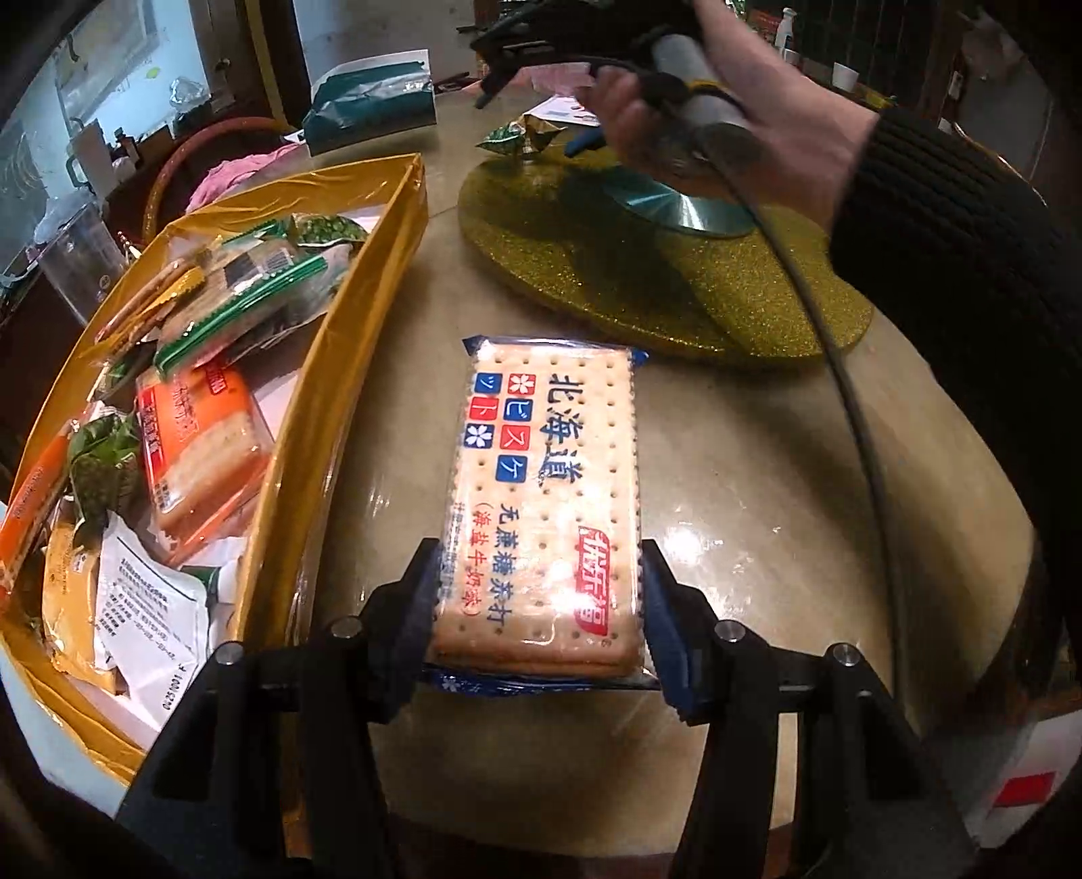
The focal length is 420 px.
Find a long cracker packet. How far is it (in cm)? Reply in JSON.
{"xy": [539, 606], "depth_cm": 9.8}
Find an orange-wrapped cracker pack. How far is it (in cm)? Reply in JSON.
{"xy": [208, 443], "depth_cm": 11.7}
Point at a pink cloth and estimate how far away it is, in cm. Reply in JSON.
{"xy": [230, 172], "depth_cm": 35.4}
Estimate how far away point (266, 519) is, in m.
0.088
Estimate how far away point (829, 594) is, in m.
0.143
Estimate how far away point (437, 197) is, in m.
0.297
